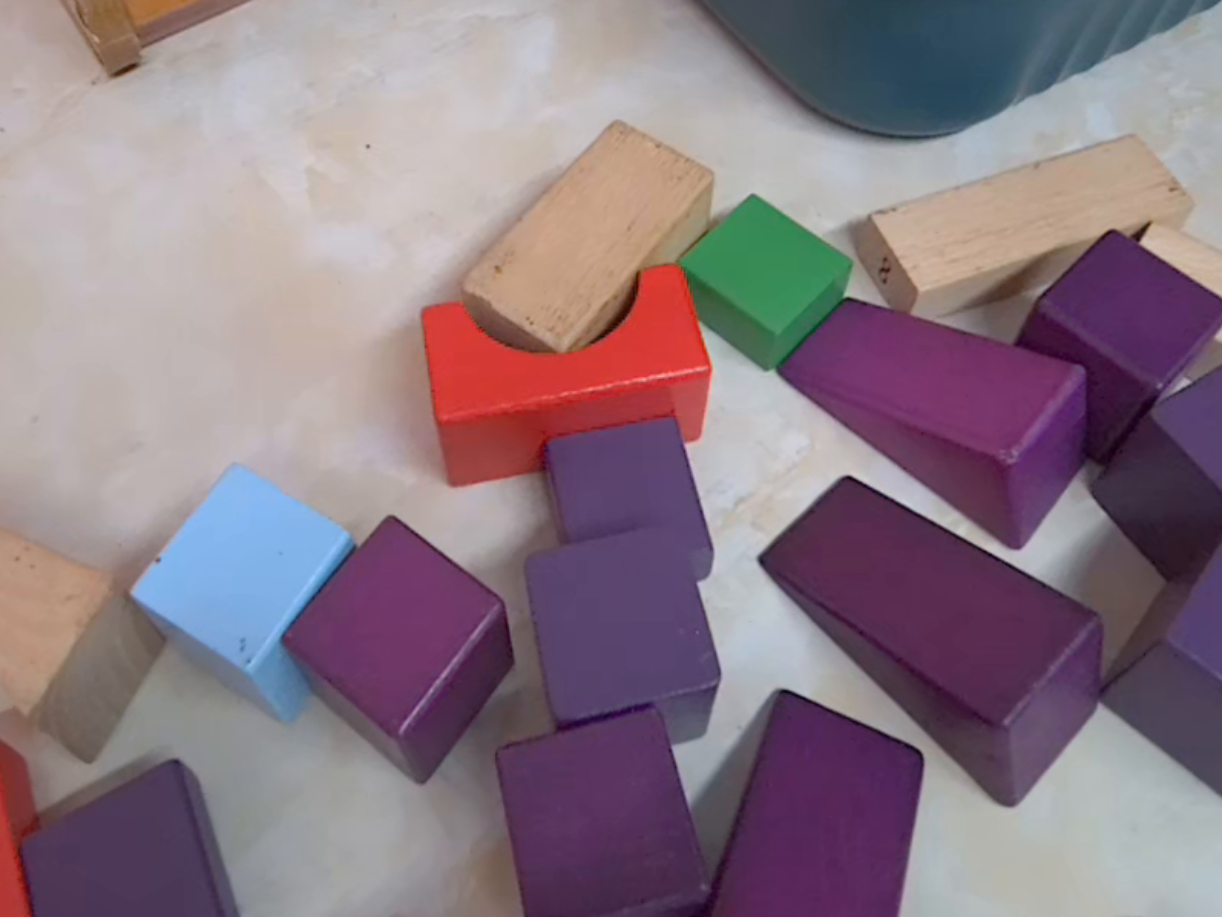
Does a 6 cm opening suffice to grasp the purple brick at (969, 638) across its width?
yep
How far away from the viewer does the green cube at (765, 269) sit? (Unit: cm) Leave out the unit.
24.0
What's the depth to the light blue block at (244, 562)? (Unit: cm) Leave out the unit.
19.0
